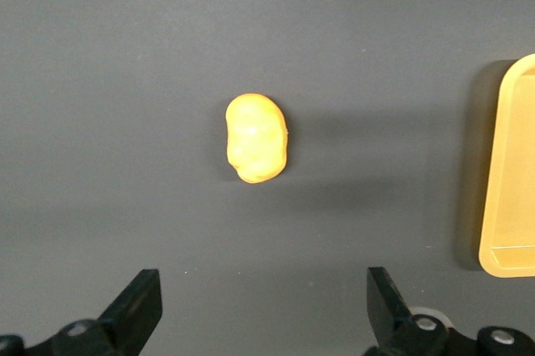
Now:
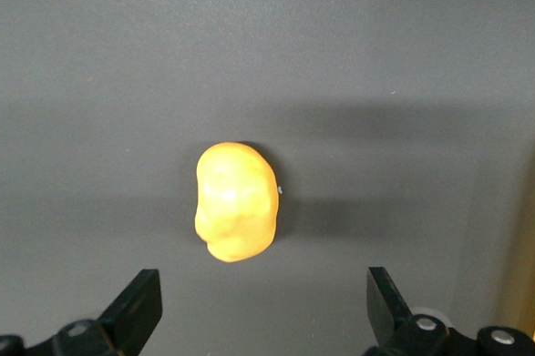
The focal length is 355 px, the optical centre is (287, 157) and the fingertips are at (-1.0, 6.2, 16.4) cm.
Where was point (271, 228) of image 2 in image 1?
[284, 154]
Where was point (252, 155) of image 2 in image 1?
[267, 100]
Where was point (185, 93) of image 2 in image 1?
[211, 62]
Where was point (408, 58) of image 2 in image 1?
[372, 24]
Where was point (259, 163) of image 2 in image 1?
[272, 106]
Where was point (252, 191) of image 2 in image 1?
[269, 125]
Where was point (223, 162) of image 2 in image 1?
[247, 105]
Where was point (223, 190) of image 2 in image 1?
[247, 126]
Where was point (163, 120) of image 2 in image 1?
[196, 84]
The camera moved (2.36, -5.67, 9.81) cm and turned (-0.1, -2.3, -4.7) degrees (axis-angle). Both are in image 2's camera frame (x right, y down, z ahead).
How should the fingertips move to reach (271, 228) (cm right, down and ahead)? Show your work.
Match in image 1: (284, 154)
Lens distortion: small
Without the rotation = (284, 154) rotated by (0.1, 2.3, 4.7) degrees = (299, 154)
Shift in y = 154 - 228 = -74 px
Pixels from centre = 154 - 157 = -3 px
Depth = (focal length × move down - pixels from centre × move ahead) / shift = (355 × (-5.67) - (-3) × 9.81) / (-74) = (-2012.85 - (-29.43)) / (-74) = -1983.42 / (-74) = 26.8 cm
Right of the camera = (x - centre x) × depth / focal length = (271 - 287) × 26.8 / 355 = -1.2 cm
Down from the camera = (y - centre y) × depth / focal length = (228 - 157) × 26.8 / 355 = 5.4 cm
From the fingertips = (right, down, depth) - fingertips = (-1.2, 5.4, 26.8) - (-1.0, 6.2, 16.4) = (-0.2, -0.8, 10.4) cm
If I closed now, would that point be between the fingertips? no
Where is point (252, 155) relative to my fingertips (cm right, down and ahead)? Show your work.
Match in image 1: (267, 100)
Lens distortion: small
Without the rotation = (267, 100) rotated by (0.1, 2.3, 4.7) degrees = (286, 99)
Shift in y = 99 - 155 = -56 px
Pixels from centre = 99 - 157 = -58 px
Depth = (focal length × move down - pixels from centre × move ahead) / shift = (355 × (-5.67) - (-58) × 9.81) / (-56) = (-2012.85 - (-568.98)) / (-56) = -1443.87 / (-56) = 25.8 cm
Right of the camera = (x - centre x) × depth / focal length = (252 - 287) × 25.8 / 355 = -2.5 cm
Down from the camera = (y - centre y) × depth / focal length = (155 - 157) × 25.8 / 355 = -0.1 cm
From the fingertips = (right, down, depth) - fingertips = (-2.5, -0.1, 25.8) - (-1.0, 6.2, 16.4) = (-1.5, -6.3, 9.4) cm
If I closed now, would that point be between the fingertips? no
